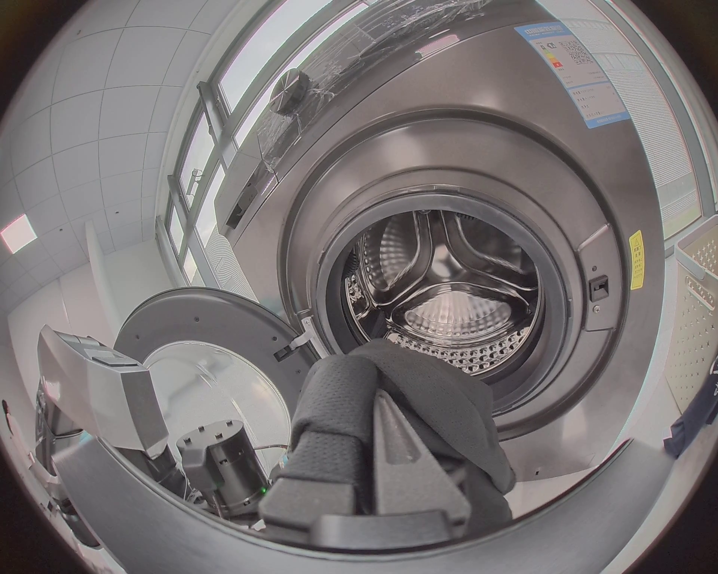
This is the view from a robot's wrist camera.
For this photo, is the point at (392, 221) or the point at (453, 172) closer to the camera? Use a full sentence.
In this photo, of the point at (392, 221) and the point at (453, 172), the one closer to the camera is the point at (453, 172).
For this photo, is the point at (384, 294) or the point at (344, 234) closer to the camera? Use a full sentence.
In this photo, of the point at (384, 294) and the point at (344, 234), the one closer to the camera is the point at (344, 234).
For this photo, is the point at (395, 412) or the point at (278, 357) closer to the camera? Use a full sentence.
In this photo, of the point at (395, 412) and the point at (278, 357), the one closer to the camera is the point at (395, 412).
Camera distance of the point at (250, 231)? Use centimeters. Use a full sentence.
The distance from the camera to the point at (250, 231) is 29.2 cm.
